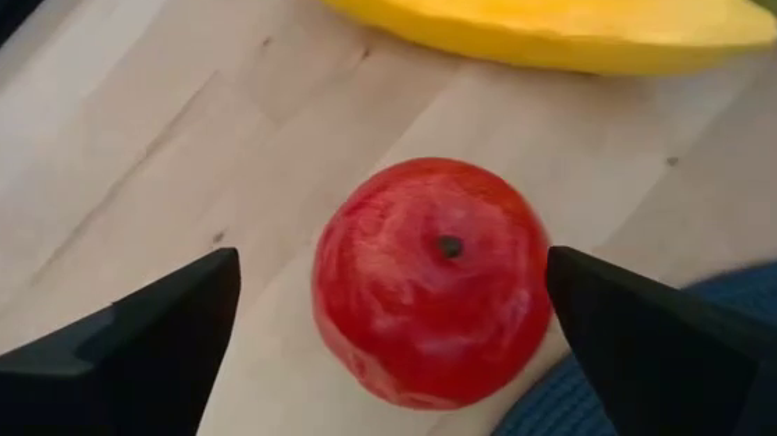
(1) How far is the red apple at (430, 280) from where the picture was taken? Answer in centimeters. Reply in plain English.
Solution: The camera is separated from the red apple at (430, 280) by 12.0 cm.
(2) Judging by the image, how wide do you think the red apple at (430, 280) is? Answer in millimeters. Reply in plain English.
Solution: The breadth of the red apple at (430, 280) is about 71 mm.
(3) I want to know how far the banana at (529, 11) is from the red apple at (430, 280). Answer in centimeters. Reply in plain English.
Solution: The distance from the banana at (529, 11) to the red apple at (430, 280) is 11.3 cm.
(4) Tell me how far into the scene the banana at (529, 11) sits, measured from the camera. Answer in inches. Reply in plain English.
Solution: The estimated depth of the banana at (529, 11) from the camera is 6.6 in.
